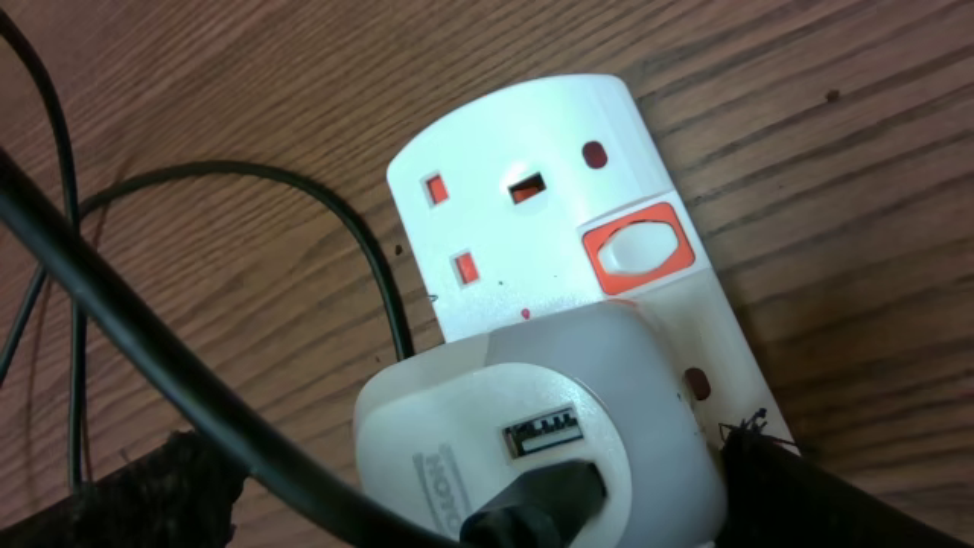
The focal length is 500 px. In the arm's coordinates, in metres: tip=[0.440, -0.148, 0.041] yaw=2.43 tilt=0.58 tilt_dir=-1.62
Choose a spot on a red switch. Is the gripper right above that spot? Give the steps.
Red switch: at (635, 253)
Where the gripper would land: (481, 453)
Offset right in the image ≈ 0.026 m
Offset up in the image ≈ 0.038 m
Image right, in the arm's axes = (cos(yaw), sin(yaw)) = (cos(2.43), sin(2.43)) = (-0.757, 0.653)
Image up, in the arm's axes = (-sin(yaw), cos(yaw)) = (-0.653, -0.757)
Move = offset right × image right + offset up × image up = 0.026 × (-0.757, 0.653) + 0.038 × (-0.653, -0.757) = (-0.044, -0.012) m
Goal = tip + move = (0.440, -0.148) + (-0.044, -0.012) = (0.396, -0.160) m
Distance to move = √((-0.044)² + (-0.012)²) = 0.046 m
Lined up (within 0.02 m)? 0.046 ≥ 0.02, so no
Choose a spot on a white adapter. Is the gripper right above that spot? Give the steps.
White adapter: at (533, 426)
Where the gripper would land: (481, 453)
Offset right in the image ≈ 0.013 m
Offset up in the image ≈ 0.009 m
Image right, in the arm's axes = (cos(yaw), sin(yaw)) = (cos(2.43), sin(2.43)) = (-0.757, 0.653)
Image up, in the arm's axes = (-sin(yaw), cos(yaw)) = (-0.653, -0.757)
Move = offset right × image right + offset up × image up = 0.013 × (-0.757, 0.653) + 0.009 × (-0.653, -0.757) = (-0.016, 0.002) m
Goal = tip + move = (0.440, -0.148) + (-0.016, 0.002) = (0.424, -0.146) m
Distance to move = √((-0.016)² + 0.002²) = 0.016 m
Lined up (within 0.02 m)? 0.016 < 0.02, so yes
